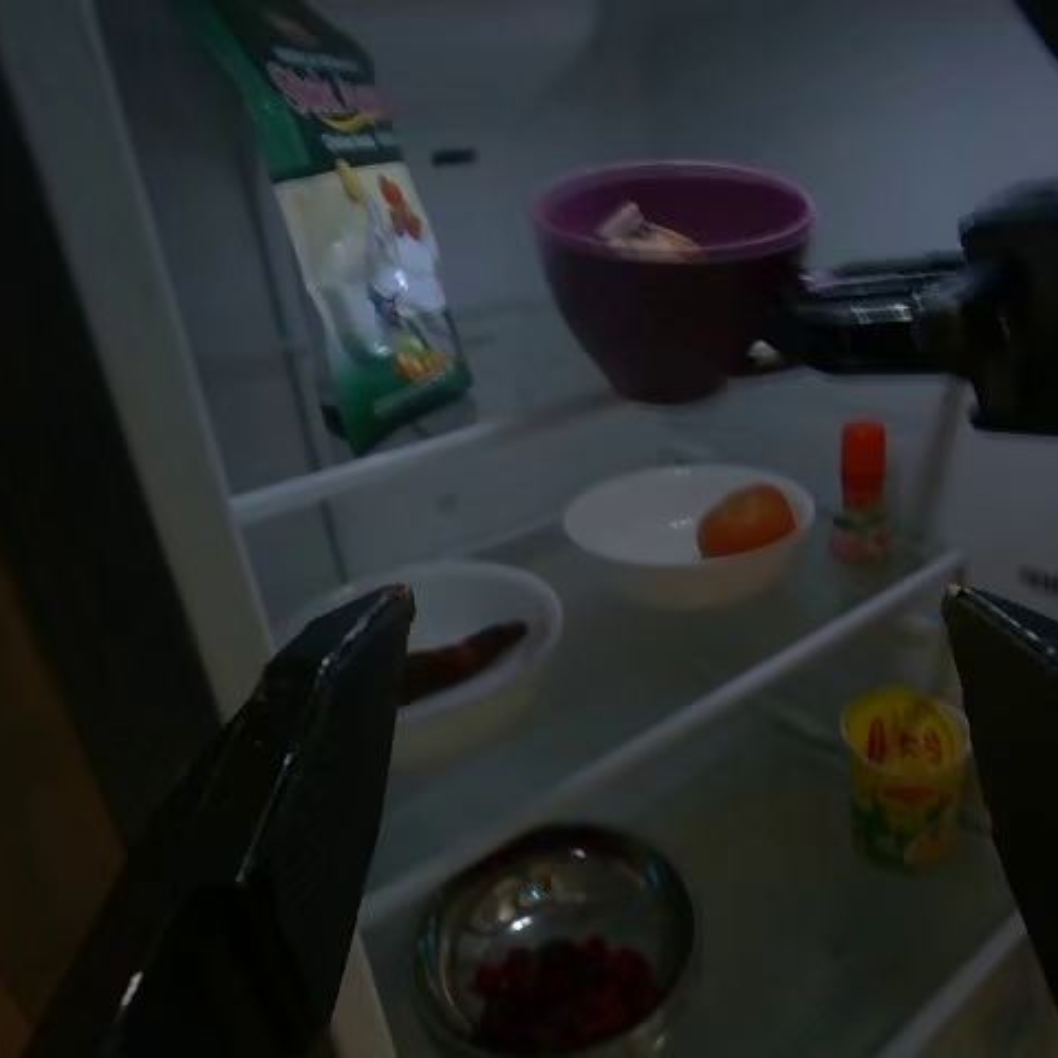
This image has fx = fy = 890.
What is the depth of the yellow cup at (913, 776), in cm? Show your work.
Actual span ≈ 6.4 cm
Opposite edges: (854, 776), (964, 776)
Span in the image = 964 − 854 = 110 px
Distance = focal length × actual span ÷ span in the image = 890 × 6.4 ÷ 110 = 51.8 cm
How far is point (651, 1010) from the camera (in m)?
0.457
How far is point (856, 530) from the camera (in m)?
0.552
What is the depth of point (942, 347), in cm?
23.9
